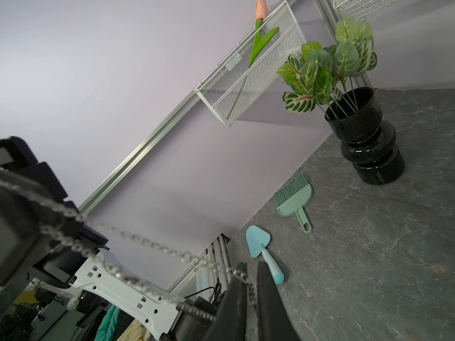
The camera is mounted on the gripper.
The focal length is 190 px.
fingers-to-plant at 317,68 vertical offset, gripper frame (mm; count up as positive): +82
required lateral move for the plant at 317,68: right
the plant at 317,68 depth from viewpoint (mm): 315
